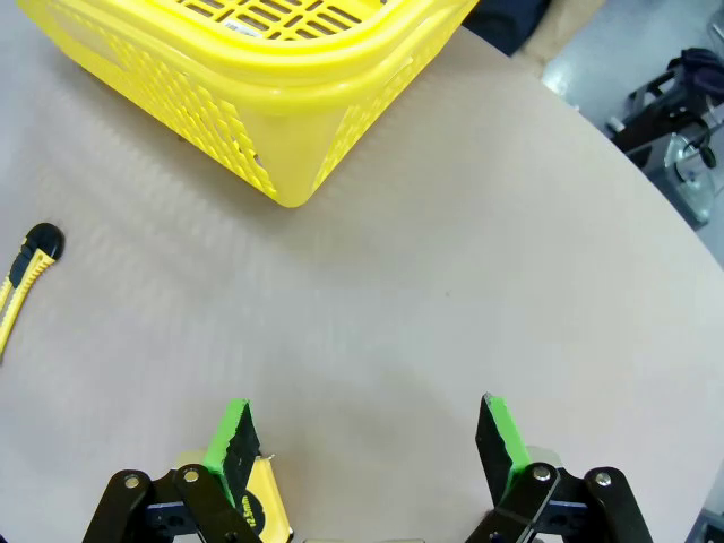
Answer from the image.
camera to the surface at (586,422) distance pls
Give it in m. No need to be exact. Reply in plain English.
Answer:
The surface at (586,422) lies at roughly 0.27 meters from the camera.
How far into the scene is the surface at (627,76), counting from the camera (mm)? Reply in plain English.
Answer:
The distance between the lens and the surface at (627,76) is 1645 millimeters.
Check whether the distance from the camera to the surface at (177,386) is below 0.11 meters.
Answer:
no
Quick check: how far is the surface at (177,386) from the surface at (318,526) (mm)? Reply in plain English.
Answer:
The real-world distance between the surface at (177,386) and the surface at (318,526) is approximately 127 millimeters.
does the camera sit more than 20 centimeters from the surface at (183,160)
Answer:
yes
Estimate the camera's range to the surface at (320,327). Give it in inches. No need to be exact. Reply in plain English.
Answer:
The surface at (320,327) lies at roughly 10 inches from the camera.
